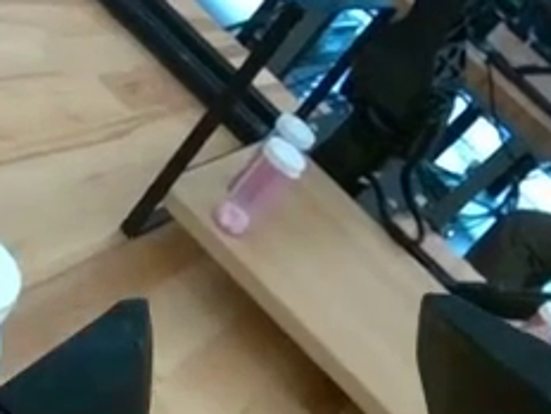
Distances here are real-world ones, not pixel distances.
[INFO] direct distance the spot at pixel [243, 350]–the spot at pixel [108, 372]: 15.7 in.
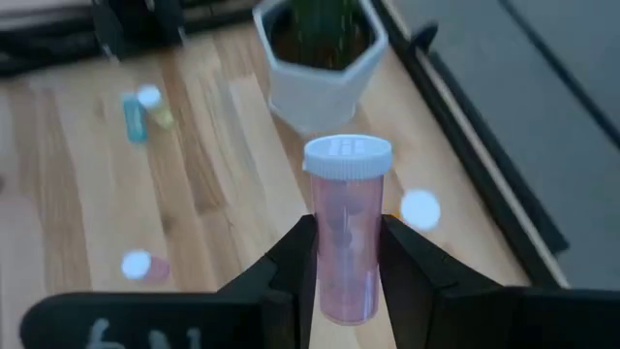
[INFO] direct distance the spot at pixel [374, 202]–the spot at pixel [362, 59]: 10.3 in.
